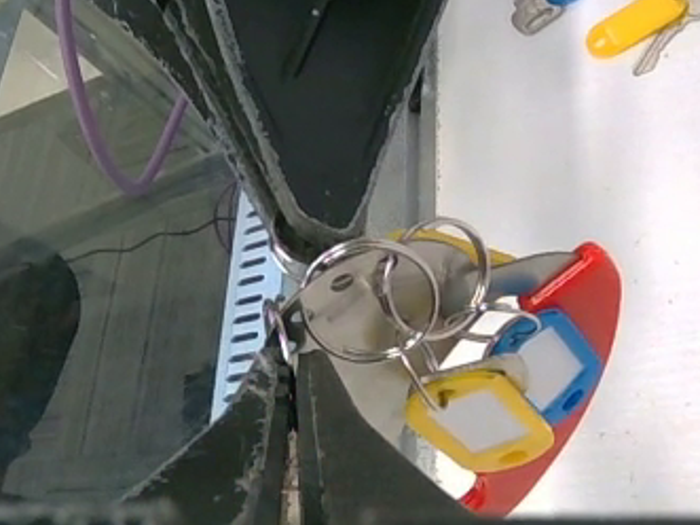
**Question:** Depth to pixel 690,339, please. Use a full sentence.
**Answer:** The camera depth at pixel 690,339 is 324 mm.

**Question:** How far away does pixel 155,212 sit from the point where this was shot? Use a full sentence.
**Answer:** The distance from the camera to pixel 155,212 is 530 mm.

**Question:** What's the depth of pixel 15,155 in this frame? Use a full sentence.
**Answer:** Relative to the camera, pixel 15,155 sits at a depth of 654 mm.

